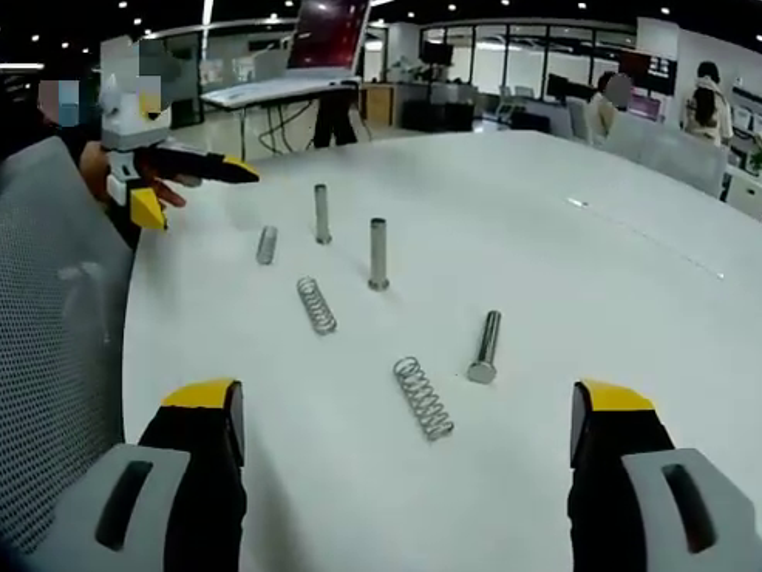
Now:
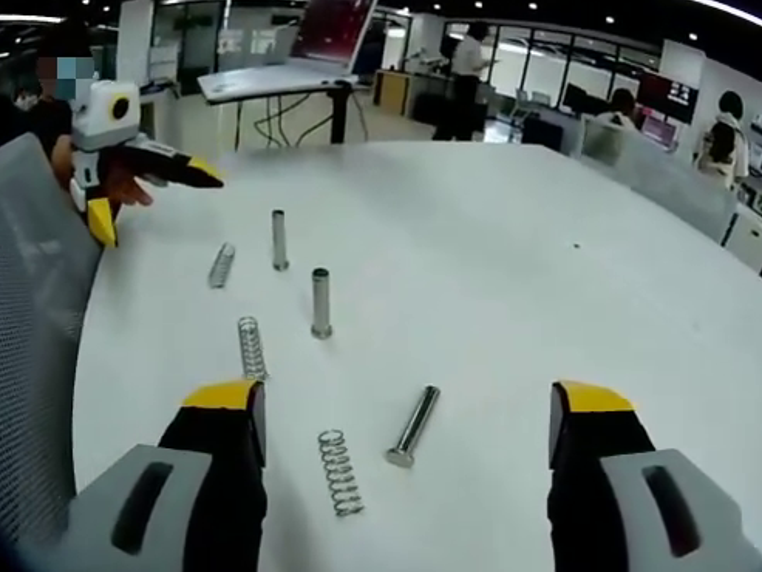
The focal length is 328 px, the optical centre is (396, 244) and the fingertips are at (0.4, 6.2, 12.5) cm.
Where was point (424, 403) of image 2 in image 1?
[491, 323]
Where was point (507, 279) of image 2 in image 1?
[532, 233]
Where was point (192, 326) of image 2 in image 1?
[248, 298]
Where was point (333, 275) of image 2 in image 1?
[387, 225]
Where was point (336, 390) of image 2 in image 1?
[403, 327]
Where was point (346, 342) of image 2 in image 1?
[403, 290]
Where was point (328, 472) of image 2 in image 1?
[411, 396]
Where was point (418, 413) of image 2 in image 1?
[489, 332]
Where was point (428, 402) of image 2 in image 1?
[494, 322]
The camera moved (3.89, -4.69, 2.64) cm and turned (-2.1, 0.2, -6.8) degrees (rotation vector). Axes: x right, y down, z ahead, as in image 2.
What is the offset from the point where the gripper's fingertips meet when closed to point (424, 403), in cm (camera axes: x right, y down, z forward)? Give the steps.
Same point in image 1: (491, 323)
Lens distortion: too large to triangulate
Depth ≈ 19.4 cm
Right of the camera ≈ 1.8 cm
Down from the camera ≈ 10.3 cm
Offset = (right, down, depth) - fingertips = (1.8, 10.3, 19.4) - (0.4, 6.2, 12.5) = (1.4, 4.1, 6.9) cm
Would the fingertips close on that exact spot? no
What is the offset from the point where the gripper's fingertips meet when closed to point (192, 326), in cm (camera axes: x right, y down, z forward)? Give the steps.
Same point in image 1: (248, 298)
Lens distortion: too large to triangulate
Depth ≈ 22.2 cm
Right of the camera ≈ -16.5 cm
Down from the camera ≈ 6.7 cm
Offset = (right, down, depth) - fingertips = (-16.5, 6.7, 22.2) - (0.4, 6.2, 12.5) = (-16.9, 0.5, 9.7) cm
Would the fingertips close on that exact spot? no
